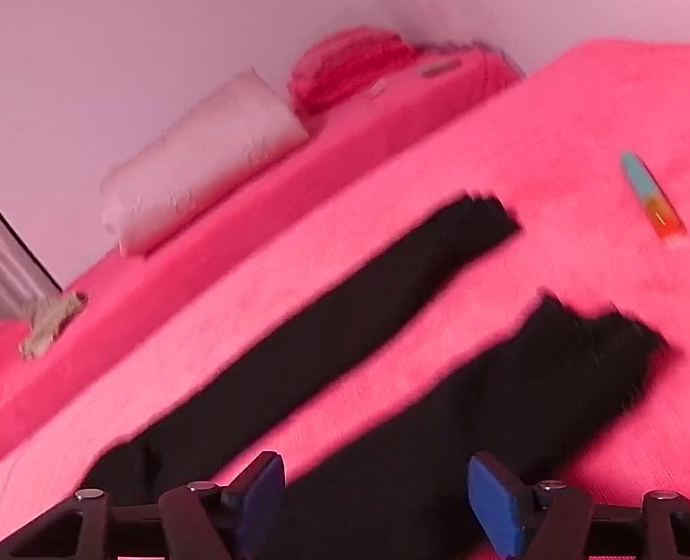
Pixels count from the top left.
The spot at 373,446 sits twenty-four centimetres from the camera.
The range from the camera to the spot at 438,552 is seventeen centimetres.
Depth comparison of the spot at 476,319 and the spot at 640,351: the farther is the spot at 476,319.
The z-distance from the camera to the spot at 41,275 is one hundred seventy centimetres.
